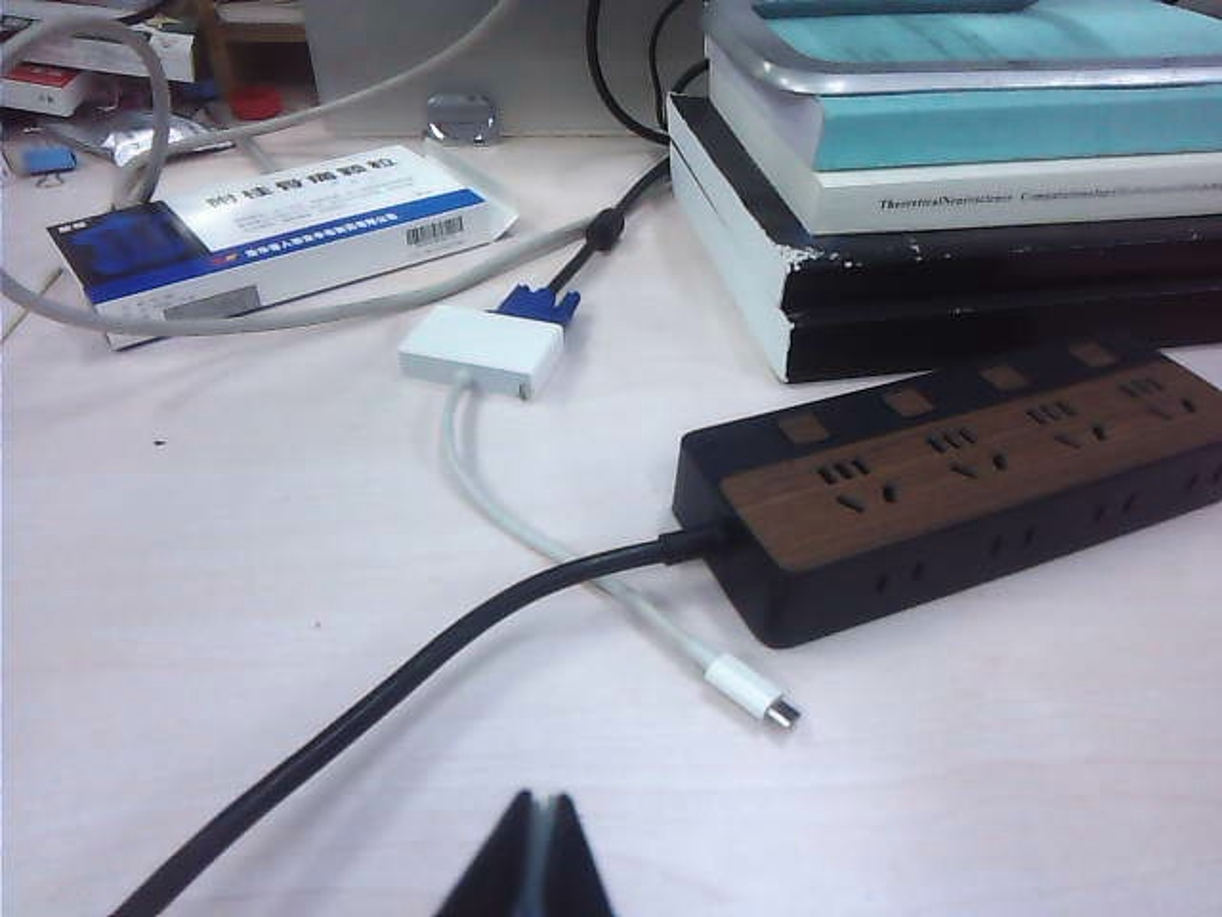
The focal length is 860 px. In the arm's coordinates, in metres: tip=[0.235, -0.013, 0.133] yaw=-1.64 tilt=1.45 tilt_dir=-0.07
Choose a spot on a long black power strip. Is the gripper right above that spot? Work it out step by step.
Long black power strip: at (957, 480)
Spot straight below the gripper: below the image
Error right in the image: about 0.109 m
Error up in the image: about 0.161 m
Image right, in the arm's axes = (cos(yaw), sin(yaw)) = (cos(-1.64), sin(-1.64)) = (-0.069, -0.998)
Image up, in the arm's axes = (-sin(yaw), cos(yaw)) = (0.998, -0.069)
Move = error right * image right + error up * image up = 0.109 * (-0.069, -0.998) + 0.161 * (0.998, -0.069) = (0.153, -0.120) m
Target = tip + move = (0.235, -0.013) + (0.153, -0.120) = (0.388, -0.133) m
Length of the move = sqrt(0.153^2 + (-0.120)^2) = 0.194 m
Lined up (within 0.02 m)? 0.194 >= 0.02, so no
